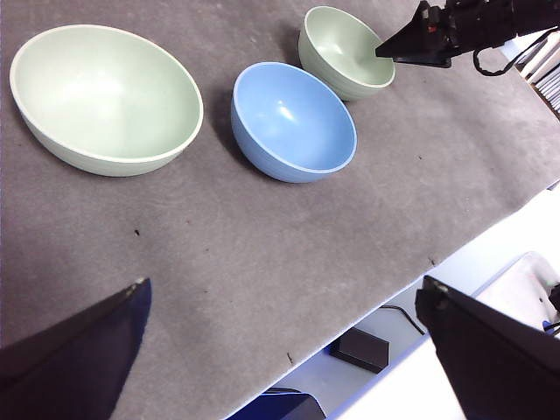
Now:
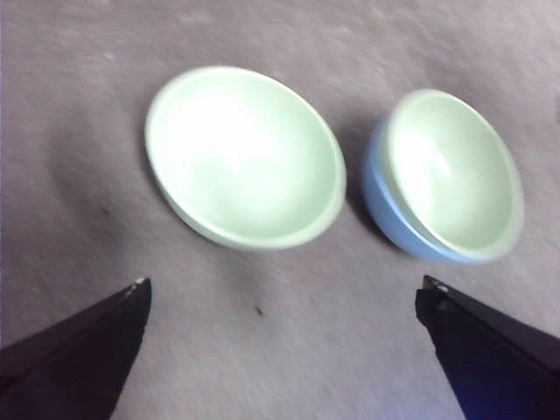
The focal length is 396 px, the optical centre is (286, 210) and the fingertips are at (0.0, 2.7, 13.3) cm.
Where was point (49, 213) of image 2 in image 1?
out of view
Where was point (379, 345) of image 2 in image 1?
[252, 253]
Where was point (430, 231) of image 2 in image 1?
[288, 159]
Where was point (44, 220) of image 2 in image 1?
out of view
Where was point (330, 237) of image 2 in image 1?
[206, 174]
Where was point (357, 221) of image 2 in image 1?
[232, 160]
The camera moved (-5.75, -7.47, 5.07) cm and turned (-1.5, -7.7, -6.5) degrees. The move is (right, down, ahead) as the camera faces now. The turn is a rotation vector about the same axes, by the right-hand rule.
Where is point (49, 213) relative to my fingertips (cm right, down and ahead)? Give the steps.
Same point in image 1: out of view, so can't triangulate
Depth by eye: about 26.0 cm
Right of the camera: about -15.4 cm
Down from the camera: about 0.2 cm
Offset = (right, down, depth) - fingertips = (-15.4, 0.2, 26.0) - (0.0, 2.7, 13.3) = (-15.4, -2.5, 12.7) cm
Between the fingers? no
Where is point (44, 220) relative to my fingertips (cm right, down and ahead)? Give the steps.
Same point in image 1: out of view, so can't triangulate
Depth by eye: about 25.7 cm
Right of the camera = (x - centre x) * depth / focal length = (44 - 286) * 25.7 / 396 = -15.7 cm
Down from the camera = (y - centre y) * depth / focal length = (220 - 210) * 25.7 / 396 = 0.6 cm
Offset = (right, down, depth) - fingertips = (-15.7, 0.6, 25.7) - (0.0, 2.7, 13.3) = (-15.7, -2.1, 12.4) cm
Between the fingers? no
